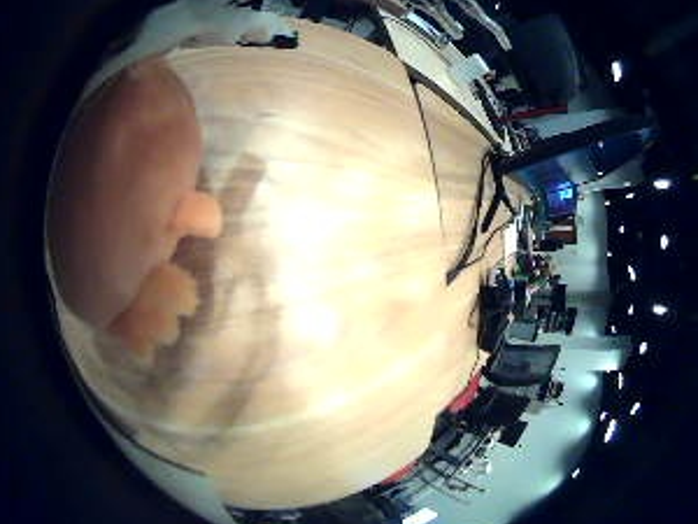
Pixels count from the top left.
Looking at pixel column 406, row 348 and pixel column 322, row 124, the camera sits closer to pixel column 322, row 124.
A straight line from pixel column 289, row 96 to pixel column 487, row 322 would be 52.4 cm long.
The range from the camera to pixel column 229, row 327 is 9.6 cm.
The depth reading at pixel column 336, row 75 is 10.8 cm.
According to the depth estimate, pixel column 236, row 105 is 7.9 cm from the camera.
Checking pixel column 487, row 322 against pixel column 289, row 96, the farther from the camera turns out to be pixel column 487, row 322.
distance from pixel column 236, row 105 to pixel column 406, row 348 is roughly 25.9 cm
